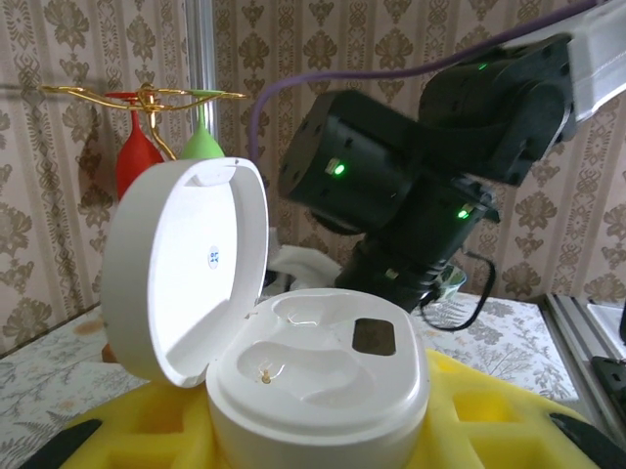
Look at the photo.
So how far away from us is the charging case seen at [318, 375] in this picture, in cm? Answer: 6.5 cm
The spot at pixel [394, 353] — depth, in cm? Answer: 7.0 cm
What distance separates the spot at pixel [100, 250] from the camera, in cm? Answer: 64.1 cm
Along the viewing direction, how far away is the spot at pixel [511, 441], in cm? Answer: 5.5 cm
Judging from the image, how far is the charging case seen at [318, 375] from the spot at pixel [511, 441], in cm? Answer: 3.0 cm
distance from the spot at pixel [358, 92] to the spot at pixel [394, 353], in cm? Answer: 16.3 cm
which one closer to camera, the spot at pixel [358, 92] or the spot at pixel [503, 230]? Answer: The spot at pixel [358, 92]
